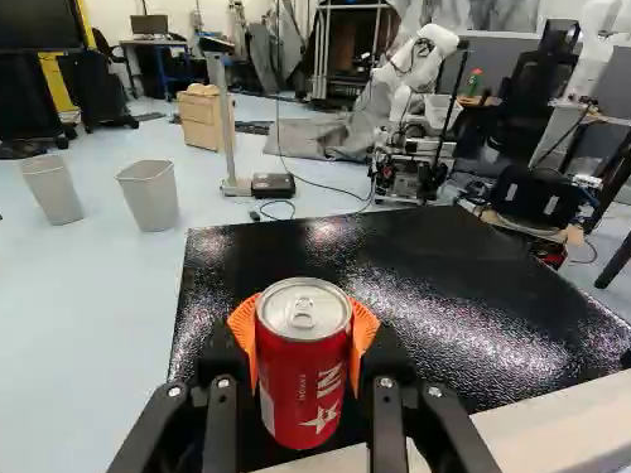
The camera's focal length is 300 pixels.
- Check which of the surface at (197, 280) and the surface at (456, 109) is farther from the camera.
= surface at (456, 109)
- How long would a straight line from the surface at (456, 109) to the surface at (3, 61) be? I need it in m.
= 3.894
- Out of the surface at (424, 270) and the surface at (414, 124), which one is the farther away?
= surface at (414, 124)
